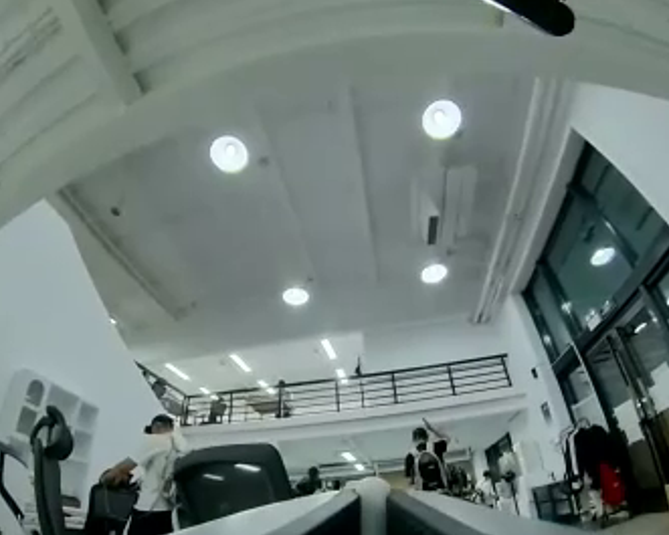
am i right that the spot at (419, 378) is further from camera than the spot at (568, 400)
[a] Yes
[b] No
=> [a]
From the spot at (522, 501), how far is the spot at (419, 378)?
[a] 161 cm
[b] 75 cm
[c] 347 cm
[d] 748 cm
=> [c]
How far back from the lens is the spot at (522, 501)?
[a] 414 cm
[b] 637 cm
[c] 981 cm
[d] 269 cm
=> [a]
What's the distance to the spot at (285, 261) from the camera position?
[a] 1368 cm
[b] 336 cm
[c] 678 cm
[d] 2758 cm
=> [c]
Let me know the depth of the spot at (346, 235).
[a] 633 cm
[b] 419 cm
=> [a]
